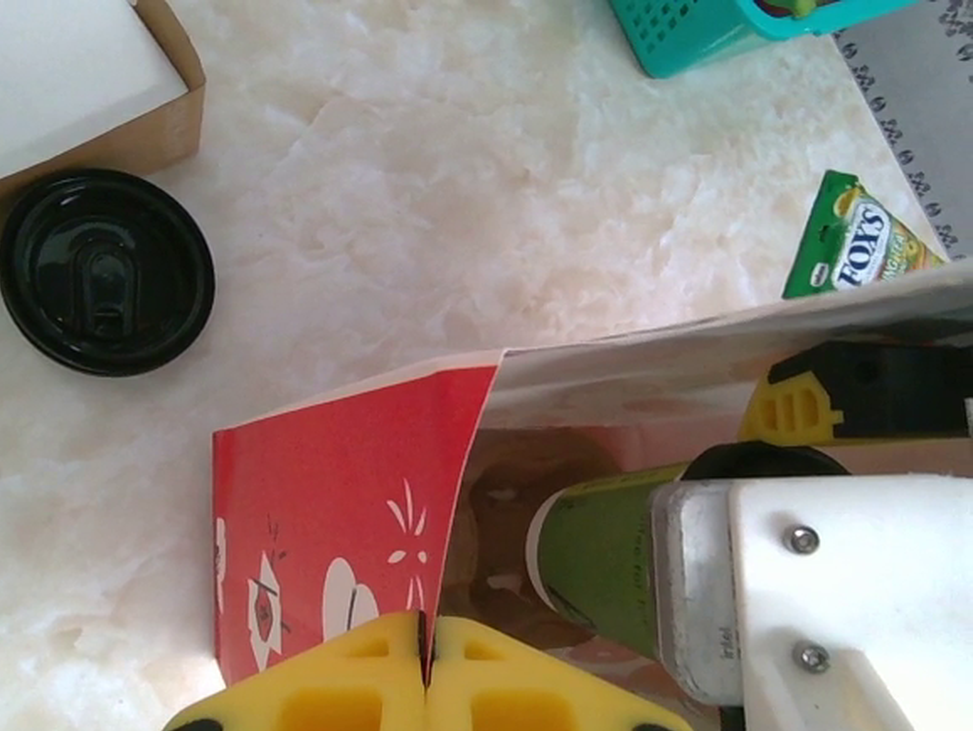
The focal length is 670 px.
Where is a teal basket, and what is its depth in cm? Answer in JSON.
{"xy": [675, 34], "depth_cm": 44.2}
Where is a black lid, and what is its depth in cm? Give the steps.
Location: (106, 265)
Edges: (106, 170), (106, 374)
Size in pixels = 374 - 170 = 204 px
Actual size ~ 9.0 cm
Distance = focal length * actual size / size in pixels = 670 * 9.0 / 204 = 29.6 cm
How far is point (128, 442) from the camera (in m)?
0.317
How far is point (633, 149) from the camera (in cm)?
47.2
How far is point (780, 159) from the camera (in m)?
0.530
